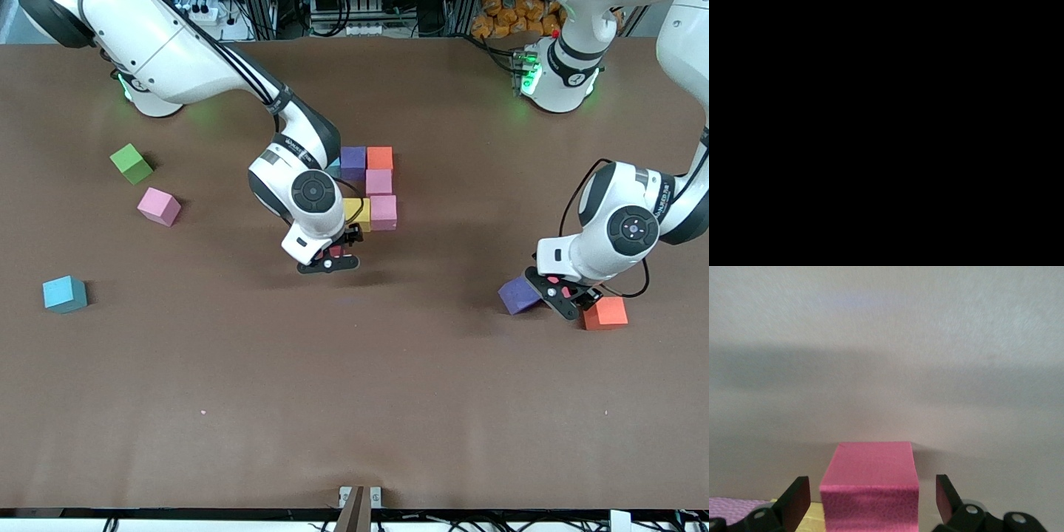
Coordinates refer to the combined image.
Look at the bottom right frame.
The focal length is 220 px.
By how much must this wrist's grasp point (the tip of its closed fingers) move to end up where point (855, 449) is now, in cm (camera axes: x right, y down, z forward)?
(-1.4, -2.2, 0.2)

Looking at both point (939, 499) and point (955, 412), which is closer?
point (939, 499)

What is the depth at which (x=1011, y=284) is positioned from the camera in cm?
14.7

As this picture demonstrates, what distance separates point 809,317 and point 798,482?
0.11 meters

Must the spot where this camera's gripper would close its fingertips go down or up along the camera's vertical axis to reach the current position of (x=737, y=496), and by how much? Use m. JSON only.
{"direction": "down", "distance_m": 0.029}

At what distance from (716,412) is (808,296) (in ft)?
0.40

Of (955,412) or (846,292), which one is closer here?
(846,292)

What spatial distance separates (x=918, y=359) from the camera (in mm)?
160

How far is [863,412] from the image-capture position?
0.17 metres

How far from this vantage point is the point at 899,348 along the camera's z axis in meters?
0.16

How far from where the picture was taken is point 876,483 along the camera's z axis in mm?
122

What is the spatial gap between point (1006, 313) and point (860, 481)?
15.0 centimetres

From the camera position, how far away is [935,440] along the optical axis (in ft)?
0.58

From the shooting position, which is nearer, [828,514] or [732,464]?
[828,514]

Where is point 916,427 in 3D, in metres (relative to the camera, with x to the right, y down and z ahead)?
(0.023, 0.022, 0.174)

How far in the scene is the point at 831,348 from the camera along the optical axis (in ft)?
0.52

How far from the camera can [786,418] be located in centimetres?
17.4

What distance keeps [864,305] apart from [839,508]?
0.435ft

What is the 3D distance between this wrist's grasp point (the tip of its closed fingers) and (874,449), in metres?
0.02

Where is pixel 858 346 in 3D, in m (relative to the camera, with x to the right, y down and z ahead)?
(-0.022, -0.040, 0.158)

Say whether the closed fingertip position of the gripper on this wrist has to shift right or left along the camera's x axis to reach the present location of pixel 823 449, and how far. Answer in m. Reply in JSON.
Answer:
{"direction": "left", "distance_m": 0.043}

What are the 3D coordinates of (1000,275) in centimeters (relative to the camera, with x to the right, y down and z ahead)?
(7.7, -8.5, 14.5)

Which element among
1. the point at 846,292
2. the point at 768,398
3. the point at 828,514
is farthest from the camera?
the point at 768,398

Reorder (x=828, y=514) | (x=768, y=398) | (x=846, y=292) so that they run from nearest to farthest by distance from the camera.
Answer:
(x=828, y=514) → (x=846, y=292) → (x=768, y=398)

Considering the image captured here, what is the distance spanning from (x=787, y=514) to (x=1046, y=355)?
20.2cm

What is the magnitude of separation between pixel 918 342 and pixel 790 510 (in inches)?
5.32

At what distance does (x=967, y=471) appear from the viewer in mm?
183
